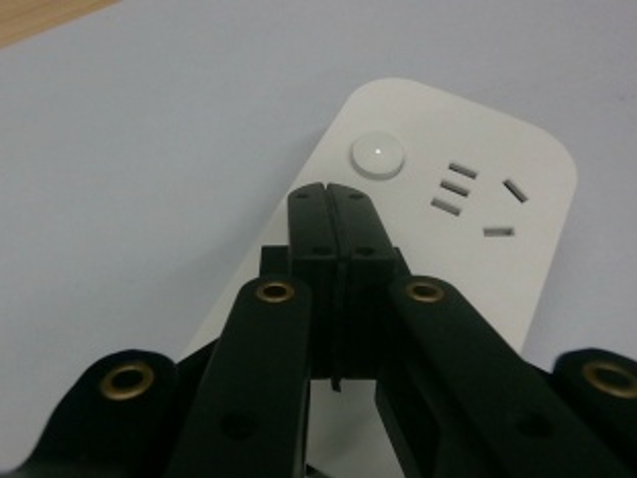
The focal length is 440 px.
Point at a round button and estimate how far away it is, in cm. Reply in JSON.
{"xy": [376, 154], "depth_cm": 12.3}
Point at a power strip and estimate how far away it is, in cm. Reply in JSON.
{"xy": [482, 235], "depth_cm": 11.3}
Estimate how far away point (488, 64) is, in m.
0.18
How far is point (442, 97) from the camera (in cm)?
13.2
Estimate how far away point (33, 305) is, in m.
0.14
